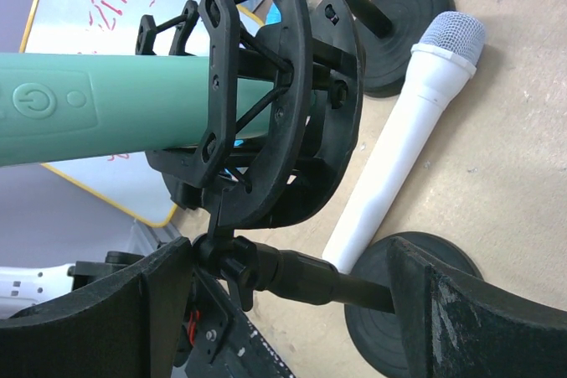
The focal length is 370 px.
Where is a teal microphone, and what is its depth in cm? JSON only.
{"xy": [30, 108], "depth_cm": 9.6}
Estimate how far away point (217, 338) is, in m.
0.436
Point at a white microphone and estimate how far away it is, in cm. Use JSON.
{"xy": [446, 49], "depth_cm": 25.0}
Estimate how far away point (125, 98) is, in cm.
10.7
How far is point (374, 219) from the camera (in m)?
0.292
